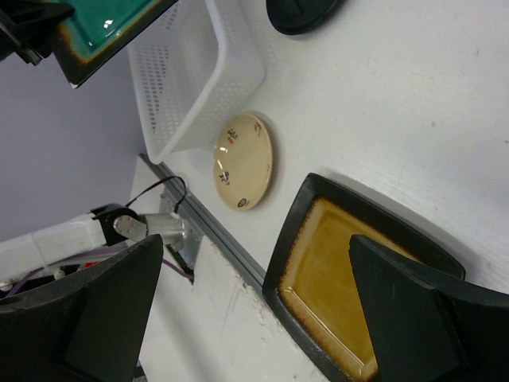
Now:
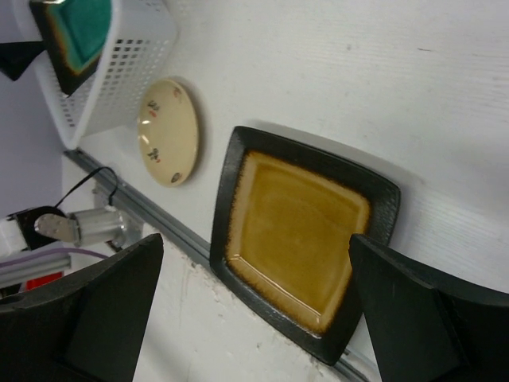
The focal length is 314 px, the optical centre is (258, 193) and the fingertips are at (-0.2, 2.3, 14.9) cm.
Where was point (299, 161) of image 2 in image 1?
[367, 219]
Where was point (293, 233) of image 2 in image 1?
[349, 281]
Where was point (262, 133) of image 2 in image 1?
[334, 185]
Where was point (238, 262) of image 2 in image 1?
[290, 295]
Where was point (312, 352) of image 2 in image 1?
out of view
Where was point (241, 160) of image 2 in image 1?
[310, 204]
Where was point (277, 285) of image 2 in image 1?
[324, 325]
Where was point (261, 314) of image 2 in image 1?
[304, 349]
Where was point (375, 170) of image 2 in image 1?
[442, 245]
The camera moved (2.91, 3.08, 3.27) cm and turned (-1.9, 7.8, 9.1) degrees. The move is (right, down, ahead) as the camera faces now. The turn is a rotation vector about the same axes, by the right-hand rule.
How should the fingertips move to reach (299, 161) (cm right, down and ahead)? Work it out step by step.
Same point in image 1: (367, 219)
Lens distortion: small
Without the rotation = (367, 219) rotated by (1.9, -7.8, -9.1) degrees = (323, 194)
Shift in y = 194 - 161 = 33 px
Pixels from centre = 194 - 193 = 1 px
Depth = (focal length * move down - pixels from centre * move ahead) / shift = (314 * 3.08 - 1 * 3.27) / 33 = (967.12 - 3.27) / 33 = 963.85 / 33 = 29.2 cm
Right of the camera = (x - centre x) * depth / focal length = (299 - 258) * 29.2 / 314 = 3.8 cm
Down from the camera = (y - centre y) * depth / focal length = (161 - 193) * 29.2 / 314 = -3.0 cm
From the fingertips = (right, down, depth) - fingertips = (3.8, -3.0, 29.2) - (-0.2, 2.3, 14.9) = (4.0, -5.3, 14.3) cm
Between the fingers? no
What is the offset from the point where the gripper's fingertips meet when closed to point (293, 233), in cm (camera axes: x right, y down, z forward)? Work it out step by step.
Same point in image 1: (349, 281)
Lens distortion: small
Without the rotation = (349, 281) rotated by (1.9, -7.8, -9.1) degrees = (315, 256)
Shift in y = 256 - 233 = 23 px
Pixels from centre = 256 - 193 = 63 px
Depth = (focal length * move down - pixels from centre * move ahead) / shift = (314 * 3.08 - 63 * 3.27) / 23 = (967.12 - 206.01) / 23 = 761.11 / 23 = 33.1 cm
Right of the camera = (x - centre x) * depth / focal length = (293 - 258) * 33.1 / 314 = 3.7 cm
Down from the camera = (y - centre y) * depth / focal length = (233 - 193) * 33.1 / 314 = 4.2 cm
From the fingertips = (right, down, depth) - fingertips = (3.7, 4.2, 33.1) - (-0.2, 2.3, 14.9) = (3.9, 1.9, 18.2) cm
Between the fingers? no
